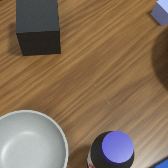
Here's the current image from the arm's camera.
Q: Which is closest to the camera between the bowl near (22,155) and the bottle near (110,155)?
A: The bottle.
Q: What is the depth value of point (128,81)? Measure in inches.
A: 14.8 inches.
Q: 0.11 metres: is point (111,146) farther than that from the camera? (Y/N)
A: Y.
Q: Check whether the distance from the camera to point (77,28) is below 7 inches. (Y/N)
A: N.
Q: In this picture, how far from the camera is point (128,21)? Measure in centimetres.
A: 42.6 centimetres.
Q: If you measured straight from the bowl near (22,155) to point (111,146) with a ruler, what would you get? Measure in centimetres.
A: 13.6 centimetres.
